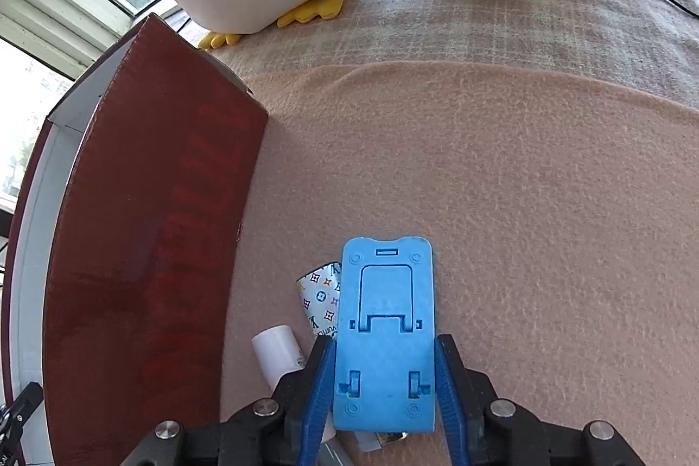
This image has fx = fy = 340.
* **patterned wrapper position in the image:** (319, 294)
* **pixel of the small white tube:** (279, 351)
